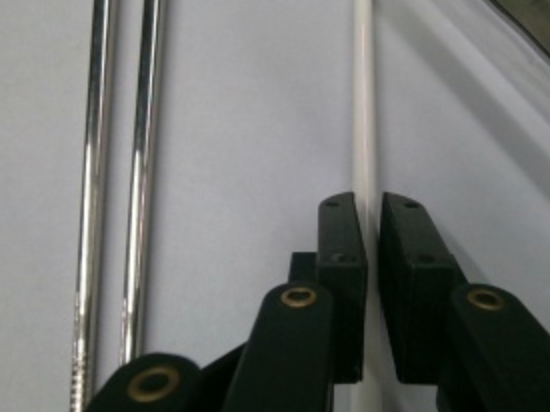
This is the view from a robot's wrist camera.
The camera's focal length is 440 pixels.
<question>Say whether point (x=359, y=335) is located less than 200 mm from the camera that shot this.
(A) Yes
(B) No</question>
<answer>A</answer>
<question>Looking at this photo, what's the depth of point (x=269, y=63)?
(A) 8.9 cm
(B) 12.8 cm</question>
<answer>B</answer>
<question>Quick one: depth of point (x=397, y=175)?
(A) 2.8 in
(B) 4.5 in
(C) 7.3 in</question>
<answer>B</answer>
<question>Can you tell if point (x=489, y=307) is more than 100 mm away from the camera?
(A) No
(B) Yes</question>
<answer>A</answer>
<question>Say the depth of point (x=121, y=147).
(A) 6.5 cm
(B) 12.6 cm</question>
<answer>B</answer>
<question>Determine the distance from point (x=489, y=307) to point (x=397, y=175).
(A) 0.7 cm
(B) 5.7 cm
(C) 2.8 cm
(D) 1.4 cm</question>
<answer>B</answer>
